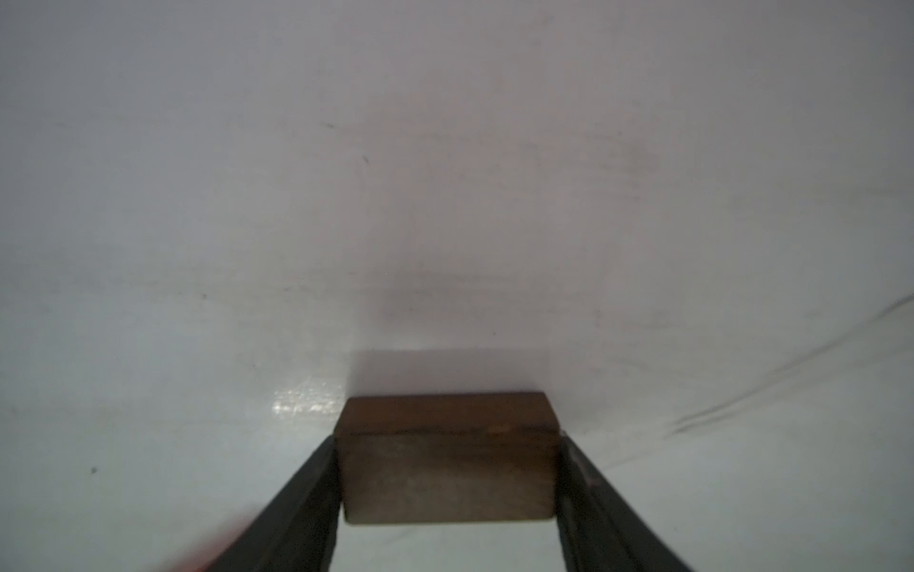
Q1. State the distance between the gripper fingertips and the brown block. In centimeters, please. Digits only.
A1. 1.0

